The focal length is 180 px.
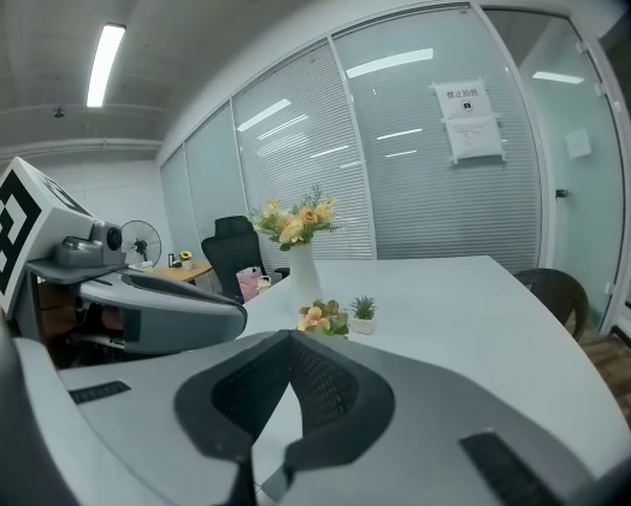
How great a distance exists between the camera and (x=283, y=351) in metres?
0.101

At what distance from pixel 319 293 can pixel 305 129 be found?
3.886ft

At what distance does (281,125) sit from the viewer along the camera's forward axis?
1209 millimetres

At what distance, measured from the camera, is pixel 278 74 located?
3.514ft

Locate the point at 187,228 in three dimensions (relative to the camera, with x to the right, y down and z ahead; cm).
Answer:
(-184.0, -34.2, 222.3)

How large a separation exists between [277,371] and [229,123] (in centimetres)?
204.7

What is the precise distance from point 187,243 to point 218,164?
142.0cm

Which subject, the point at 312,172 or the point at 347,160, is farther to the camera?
the point at 312,172

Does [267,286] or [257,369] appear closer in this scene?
[257,369]

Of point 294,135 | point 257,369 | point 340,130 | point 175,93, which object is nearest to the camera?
point 257,369

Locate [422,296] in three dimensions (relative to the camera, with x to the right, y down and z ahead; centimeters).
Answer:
(34.9, 14.5, 55.6)

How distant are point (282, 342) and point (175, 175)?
3078 millimetres

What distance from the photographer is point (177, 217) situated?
2304 millimetres

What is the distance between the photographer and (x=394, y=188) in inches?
40.67

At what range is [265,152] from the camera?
4.389ft

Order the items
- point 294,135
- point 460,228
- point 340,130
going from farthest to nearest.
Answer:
point 294,135 → point 340,130 → point 460,228

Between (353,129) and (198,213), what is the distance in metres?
2.029

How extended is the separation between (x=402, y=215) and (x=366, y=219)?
22.5 centimetres

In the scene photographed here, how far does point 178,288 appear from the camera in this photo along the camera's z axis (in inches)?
5.08

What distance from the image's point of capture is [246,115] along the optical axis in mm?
1308

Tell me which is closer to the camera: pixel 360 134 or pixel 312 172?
pixel 360 134

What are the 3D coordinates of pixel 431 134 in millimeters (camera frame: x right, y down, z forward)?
(684, -661, 844)

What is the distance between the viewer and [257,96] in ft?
3.972
